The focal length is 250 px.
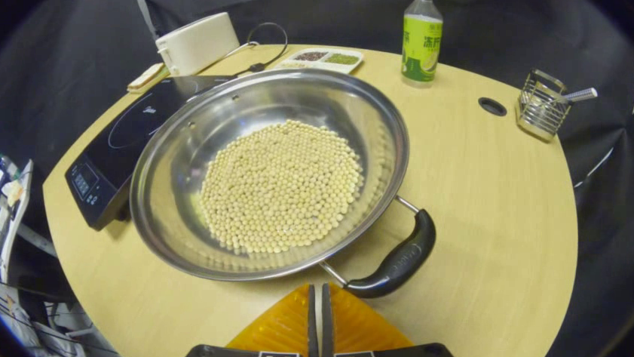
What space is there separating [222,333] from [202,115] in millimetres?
277

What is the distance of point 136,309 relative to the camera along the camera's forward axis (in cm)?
18.5

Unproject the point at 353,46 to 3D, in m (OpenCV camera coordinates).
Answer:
(0.103, -0.432, 0.592)

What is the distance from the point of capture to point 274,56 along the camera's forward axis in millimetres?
529

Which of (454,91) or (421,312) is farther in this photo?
(454,91)

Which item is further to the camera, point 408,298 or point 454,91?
point 454,91

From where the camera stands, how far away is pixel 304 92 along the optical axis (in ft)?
0.904

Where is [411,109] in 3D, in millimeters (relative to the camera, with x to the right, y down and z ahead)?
(147, -123, 343)

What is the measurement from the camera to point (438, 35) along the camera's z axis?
0.935ft

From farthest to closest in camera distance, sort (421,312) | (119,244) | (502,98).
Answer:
1. (502,98)
2. (119,244)
3. (421,312)

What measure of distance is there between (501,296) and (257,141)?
332 millimetres

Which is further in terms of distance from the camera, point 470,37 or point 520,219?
point 470,37

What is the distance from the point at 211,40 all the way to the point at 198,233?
0.603 metres

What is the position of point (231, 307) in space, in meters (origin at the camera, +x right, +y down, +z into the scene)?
(-0.082, 0.139, 0.190)

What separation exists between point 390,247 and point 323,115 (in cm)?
18.2

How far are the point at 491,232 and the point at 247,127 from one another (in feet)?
1.036

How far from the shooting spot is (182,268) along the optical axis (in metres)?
0.139

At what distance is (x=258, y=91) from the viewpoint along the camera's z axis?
0.280 metres

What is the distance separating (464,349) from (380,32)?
28.94 inches

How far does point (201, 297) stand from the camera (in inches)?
7.77

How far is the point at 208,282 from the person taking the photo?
20.8cm

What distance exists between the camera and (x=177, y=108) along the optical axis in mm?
338

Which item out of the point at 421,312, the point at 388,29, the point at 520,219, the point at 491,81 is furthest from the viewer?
the point at 388,29
